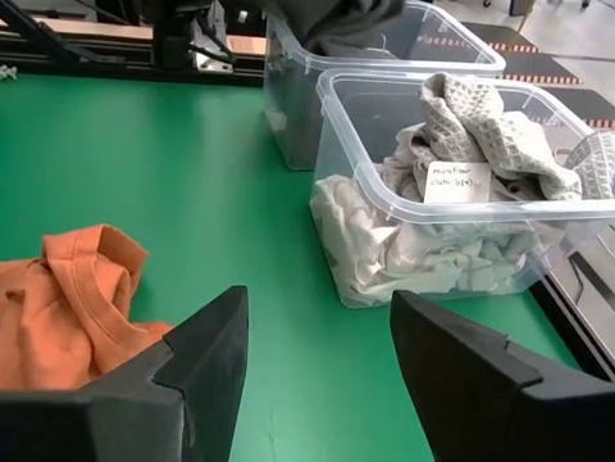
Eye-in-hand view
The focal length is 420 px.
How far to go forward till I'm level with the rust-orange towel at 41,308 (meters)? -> 0.116 meters
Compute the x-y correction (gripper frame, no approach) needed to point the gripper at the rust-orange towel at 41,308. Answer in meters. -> left: 0.154 meters, down: 0.072 meters
